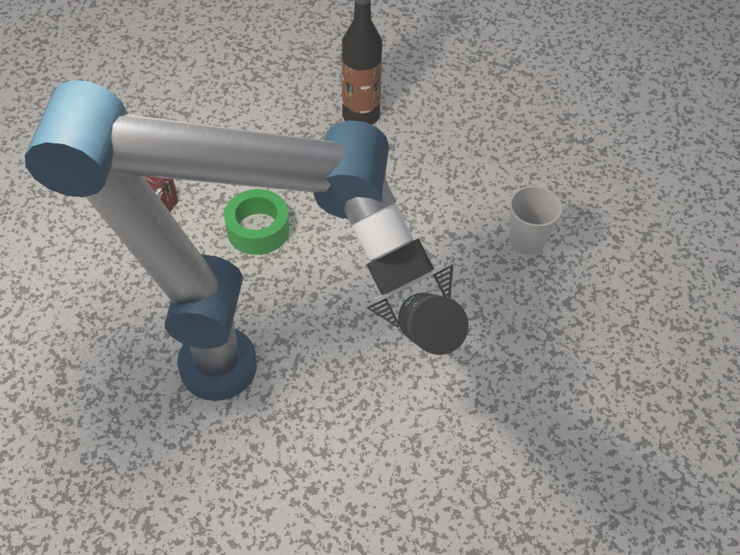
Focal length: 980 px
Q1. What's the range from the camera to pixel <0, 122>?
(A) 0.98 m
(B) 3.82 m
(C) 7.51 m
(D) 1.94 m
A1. D

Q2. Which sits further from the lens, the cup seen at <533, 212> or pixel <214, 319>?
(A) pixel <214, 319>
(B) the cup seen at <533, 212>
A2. B

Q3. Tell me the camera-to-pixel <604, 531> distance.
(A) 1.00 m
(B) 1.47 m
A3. B

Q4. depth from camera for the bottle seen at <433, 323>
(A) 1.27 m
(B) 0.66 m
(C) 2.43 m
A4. A

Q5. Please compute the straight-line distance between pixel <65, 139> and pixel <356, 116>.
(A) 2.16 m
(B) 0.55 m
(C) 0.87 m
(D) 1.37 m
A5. C

